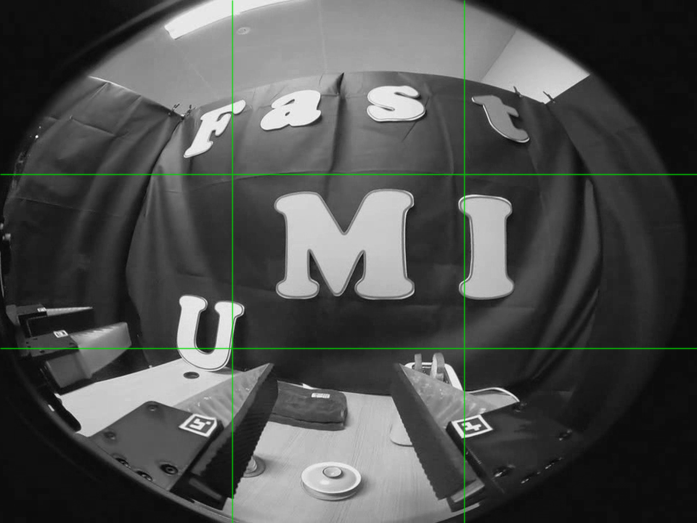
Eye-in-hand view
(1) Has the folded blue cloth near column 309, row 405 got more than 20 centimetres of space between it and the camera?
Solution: yep
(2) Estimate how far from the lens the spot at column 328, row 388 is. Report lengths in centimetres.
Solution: 64.3 centimetres
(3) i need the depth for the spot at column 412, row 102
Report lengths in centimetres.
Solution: 66.0 centimetres
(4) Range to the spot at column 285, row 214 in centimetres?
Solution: 65.0 centimetres
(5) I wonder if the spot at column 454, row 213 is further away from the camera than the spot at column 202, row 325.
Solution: nope
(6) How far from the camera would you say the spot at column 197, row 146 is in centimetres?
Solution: 78.0 centimetres
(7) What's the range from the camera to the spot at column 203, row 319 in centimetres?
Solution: 70.6 centimetres
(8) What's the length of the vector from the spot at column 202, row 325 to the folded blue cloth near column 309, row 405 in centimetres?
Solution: 51.6 centimetres
